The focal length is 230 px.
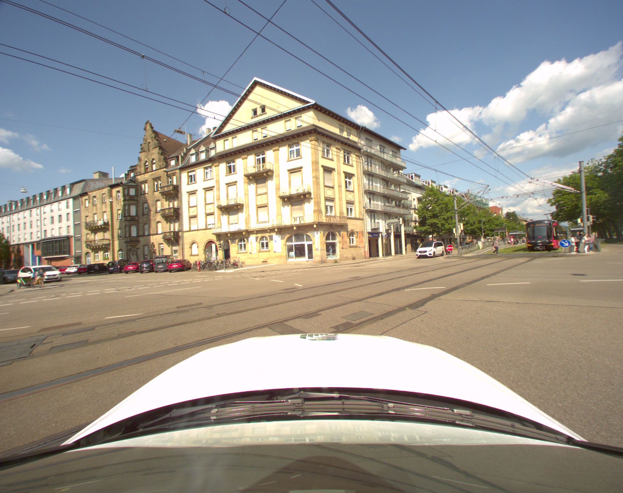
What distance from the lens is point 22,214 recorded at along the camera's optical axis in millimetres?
60296

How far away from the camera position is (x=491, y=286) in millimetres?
7601

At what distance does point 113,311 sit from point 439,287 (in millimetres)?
10386

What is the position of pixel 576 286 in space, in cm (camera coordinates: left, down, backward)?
(-776, 122, -693)

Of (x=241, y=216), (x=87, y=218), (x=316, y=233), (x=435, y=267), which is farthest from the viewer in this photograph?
(x=87, y=218)

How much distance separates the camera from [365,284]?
31.2 feet

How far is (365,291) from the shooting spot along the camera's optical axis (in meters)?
7.87

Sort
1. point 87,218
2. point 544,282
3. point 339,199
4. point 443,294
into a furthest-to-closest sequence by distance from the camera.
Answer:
point 87,218, point 339,199, point 544,282, point 443,294

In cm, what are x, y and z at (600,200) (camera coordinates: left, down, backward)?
(-5639, -860, -4614)

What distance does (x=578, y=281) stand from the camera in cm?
760

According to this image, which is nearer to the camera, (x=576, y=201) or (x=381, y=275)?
(x=381, y=275)

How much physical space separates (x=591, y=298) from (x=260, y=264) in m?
28.4

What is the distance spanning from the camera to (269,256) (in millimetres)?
29883

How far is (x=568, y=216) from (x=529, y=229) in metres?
73.5

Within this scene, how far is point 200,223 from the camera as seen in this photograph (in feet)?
114

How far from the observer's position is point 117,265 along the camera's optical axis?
109 feet

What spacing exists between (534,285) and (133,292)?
668 inches

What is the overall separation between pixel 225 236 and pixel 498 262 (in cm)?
3039

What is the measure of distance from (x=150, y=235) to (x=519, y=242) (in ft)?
232

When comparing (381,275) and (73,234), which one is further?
(73,234)

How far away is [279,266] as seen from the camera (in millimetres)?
26798

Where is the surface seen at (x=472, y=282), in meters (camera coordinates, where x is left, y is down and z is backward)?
(-5.69, 1.34, -8.44)

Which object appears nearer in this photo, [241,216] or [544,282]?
[544,282]
